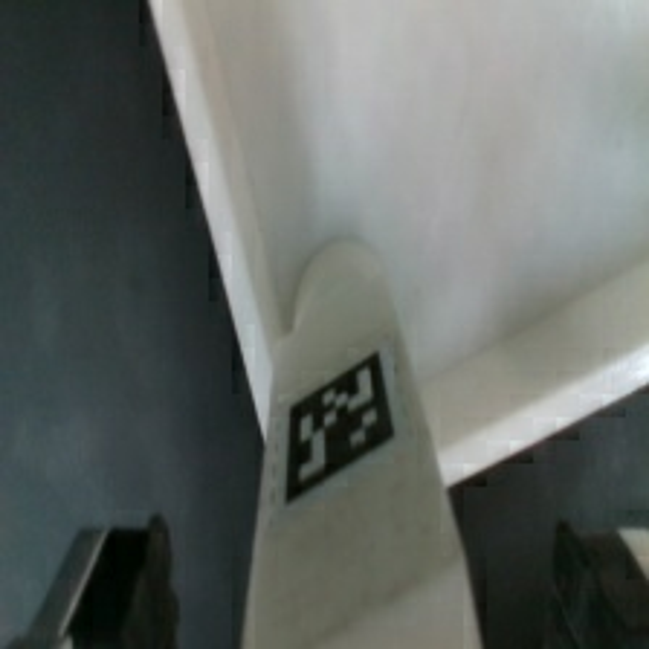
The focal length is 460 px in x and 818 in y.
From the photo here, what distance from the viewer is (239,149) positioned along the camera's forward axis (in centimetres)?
13.5

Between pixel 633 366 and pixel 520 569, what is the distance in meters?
0.066

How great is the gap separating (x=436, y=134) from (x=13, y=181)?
12.7 centimetres

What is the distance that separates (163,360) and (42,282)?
0.039 meters

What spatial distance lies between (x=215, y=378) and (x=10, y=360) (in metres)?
0.066

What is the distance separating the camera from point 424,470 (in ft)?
0.229

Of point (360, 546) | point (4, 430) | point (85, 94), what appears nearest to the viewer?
point (360, 546)

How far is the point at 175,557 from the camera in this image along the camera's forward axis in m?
0.165

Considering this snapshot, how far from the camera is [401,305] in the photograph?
146 mm

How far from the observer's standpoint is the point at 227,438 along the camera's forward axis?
156mm

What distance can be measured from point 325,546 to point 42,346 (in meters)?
0.123

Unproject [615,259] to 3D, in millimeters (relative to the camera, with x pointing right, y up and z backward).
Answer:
(90, 11, -144)

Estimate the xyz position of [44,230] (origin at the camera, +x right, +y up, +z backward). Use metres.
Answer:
(-0.087, 0.015, -0.141)

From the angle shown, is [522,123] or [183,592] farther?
[183,592]

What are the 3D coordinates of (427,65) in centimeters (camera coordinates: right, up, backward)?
(2.8, 4.1, -13.2)

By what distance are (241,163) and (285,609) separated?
0.089 m

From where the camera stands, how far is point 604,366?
123mm

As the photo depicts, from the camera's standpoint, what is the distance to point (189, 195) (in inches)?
5.50

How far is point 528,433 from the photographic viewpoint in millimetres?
126

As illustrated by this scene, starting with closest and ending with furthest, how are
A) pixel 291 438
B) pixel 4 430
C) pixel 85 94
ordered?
pixel 291 438
pixel 85 94
pixel 4 430

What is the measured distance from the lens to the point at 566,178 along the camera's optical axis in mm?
139

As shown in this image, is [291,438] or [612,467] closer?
[291,438]
